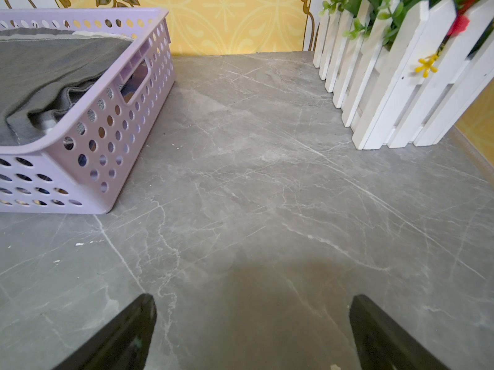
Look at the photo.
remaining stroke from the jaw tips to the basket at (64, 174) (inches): 2.6
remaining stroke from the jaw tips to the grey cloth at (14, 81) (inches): 6.5
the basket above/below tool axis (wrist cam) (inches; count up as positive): +1.3
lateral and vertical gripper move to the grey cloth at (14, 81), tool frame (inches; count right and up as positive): -9.2, +3.2
